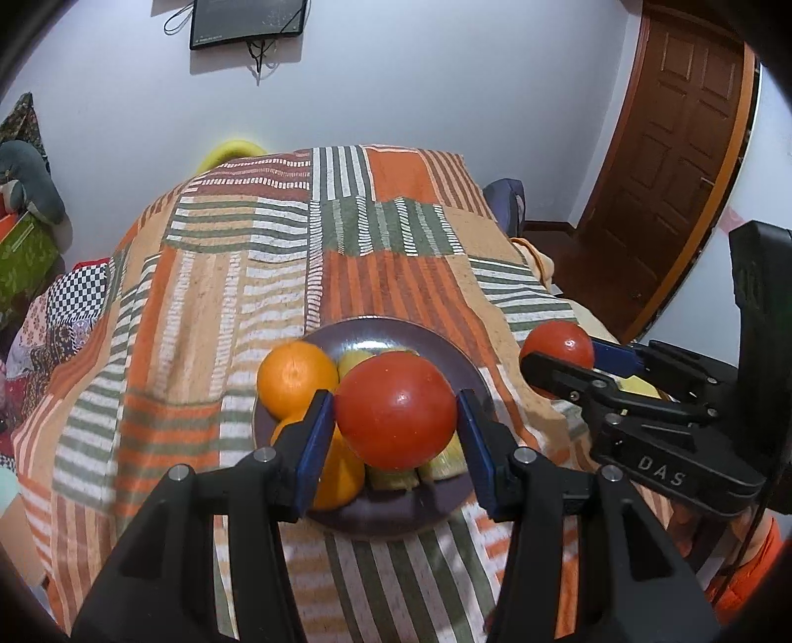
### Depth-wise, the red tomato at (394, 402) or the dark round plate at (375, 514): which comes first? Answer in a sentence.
Between the red tomato at (394, 402) and the dark round plate at (375, 514), the lens is nearest to the red tomato.

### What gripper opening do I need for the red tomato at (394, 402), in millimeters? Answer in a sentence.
Side to side, the width of the red tomato at (394, 402) is about 44 mm.

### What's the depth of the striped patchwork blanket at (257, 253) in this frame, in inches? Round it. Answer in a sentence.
The camera is separated from the striped patchwork blanket at (257, 253) by 13 in.

